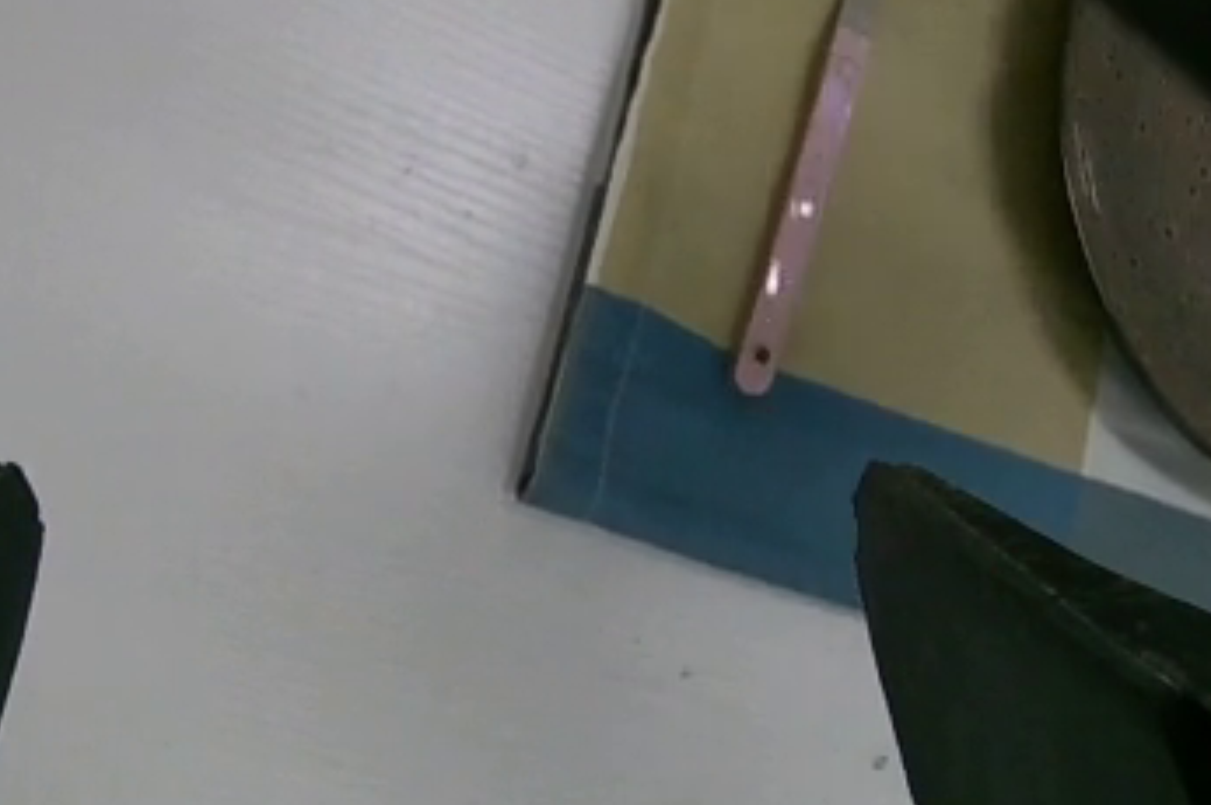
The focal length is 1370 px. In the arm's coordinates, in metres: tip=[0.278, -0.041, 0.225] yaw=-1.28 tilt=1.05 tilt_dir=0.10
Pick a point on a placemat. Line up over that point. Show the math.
Placemat: pixel (950, 348)
Spot straight below the gripper: (213, 509)
Offset right in the picture ~ 0.221 m
Offset up in the picture ~ 0.047 m
Picture right, in the arm's axes = (cos(yaw), sin(yaw)) = (cos(-1.28), sin(-1.28)) = (0.287, -0.958)
Picture up, in the arm's axes = (-sin(yaw), cos(yaw)) = (0.958, 0.287)
Move = offset right * picture right + offset up * picture up = 0.221 * (0.287, -0.958) + 0.047 * (0.958, 0.287) = (0.108, -0.198) m
Goal = tip + move = (0.278, -0.041) + (0.108, -0.198) = (0.386, -0.239) m
Length of the move = sqrt(0.108**2 + (-0.198)**2) = 0.226 m
Lined up to begin with (within 0.02 m)? 0.226 >= 0.02, so no
